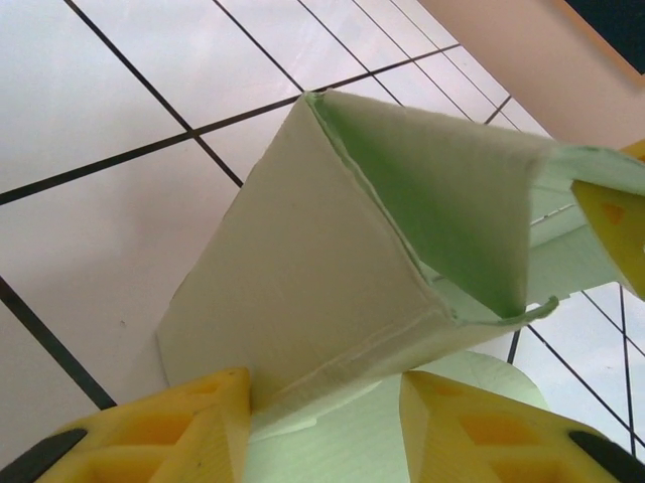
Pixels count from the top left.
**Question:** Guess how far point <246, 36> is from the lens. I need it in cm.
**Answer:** 26.1cm

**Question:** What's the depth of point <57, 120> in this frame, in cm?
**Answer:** 15.4cm

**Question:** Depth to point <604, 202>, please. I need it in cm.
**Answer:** 9.9cm

